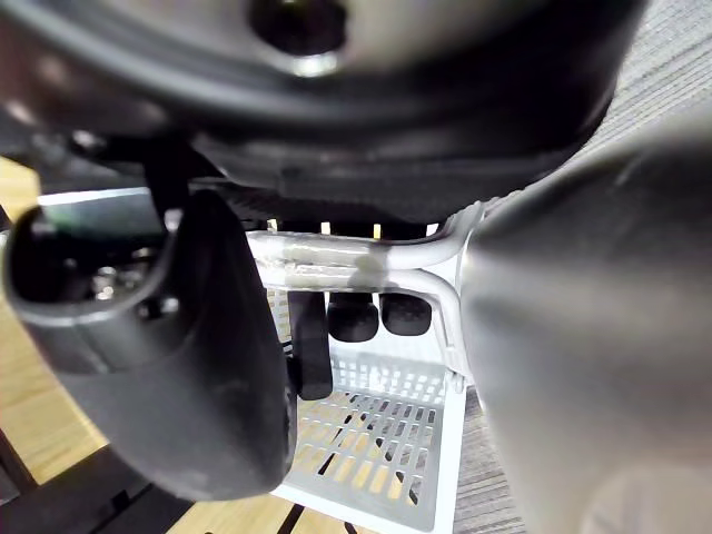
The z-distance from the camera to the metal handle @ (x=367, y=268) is 3.5 inches.
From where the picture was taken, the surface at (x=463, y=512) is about 30.4 inches away.
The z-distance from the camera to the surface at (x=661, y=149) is 3.5 inches.
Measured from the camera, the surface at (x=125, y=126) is 1.8 inches away.
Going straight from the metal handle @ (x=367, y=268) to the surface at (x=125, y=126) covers 2.2 inches.
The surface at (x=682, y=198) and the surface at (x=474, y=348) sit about 2.5 inches from each other.
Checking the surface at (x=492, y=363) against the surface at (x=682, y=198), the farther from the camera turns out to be the surface at (x=492, y=363).
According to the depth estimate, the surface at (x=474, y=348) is 4.1 inches from the camera.
